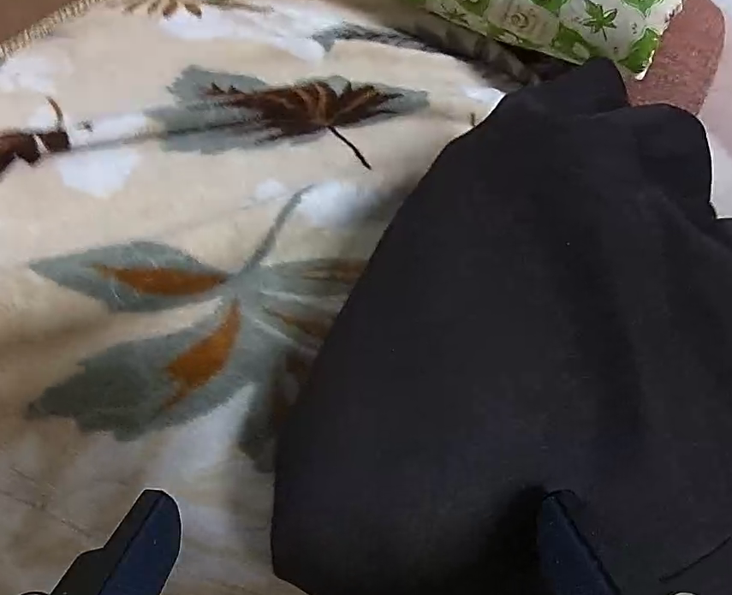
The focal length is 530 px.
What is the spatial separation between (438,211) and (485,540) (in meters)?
0.10

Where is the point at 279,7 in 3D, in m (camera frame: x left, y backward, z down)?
(0.068, -0.376, -0.236)

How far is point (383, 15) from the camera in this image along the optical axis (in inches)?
15.61

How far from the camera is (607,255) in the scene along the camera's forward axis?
14.0 centimetres

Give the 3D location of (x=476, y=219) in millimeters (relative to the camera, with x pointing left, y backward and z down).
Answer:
(-33, -154, -23)

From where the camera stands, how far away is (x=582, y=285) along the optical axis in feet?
0.45

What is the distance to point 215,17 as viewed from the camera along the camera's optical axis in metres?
0.35

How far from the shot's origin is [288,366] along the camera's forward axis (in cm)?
19.1

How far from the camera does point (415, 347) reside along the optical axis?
0.434ft

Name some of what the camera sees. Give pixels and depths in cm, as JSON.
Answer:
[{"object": "black garment", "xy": [604, 341], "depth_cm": 13.0}]

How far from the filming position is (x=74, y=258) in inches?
6.84

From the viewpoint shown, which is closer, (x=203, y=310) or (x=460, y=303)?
(x=460, y=303)

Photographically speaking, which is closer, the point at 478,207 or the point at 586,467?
the point at 586,467

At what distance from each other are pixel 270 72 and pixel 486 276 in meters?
0.25

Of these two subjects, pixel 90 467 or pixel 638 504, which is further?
pixel 90 467

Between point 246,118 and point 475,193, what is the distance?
0.551 feet

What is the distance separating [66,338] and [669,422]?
186mm

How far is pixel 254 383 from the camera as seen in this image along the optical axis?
0.18 meters
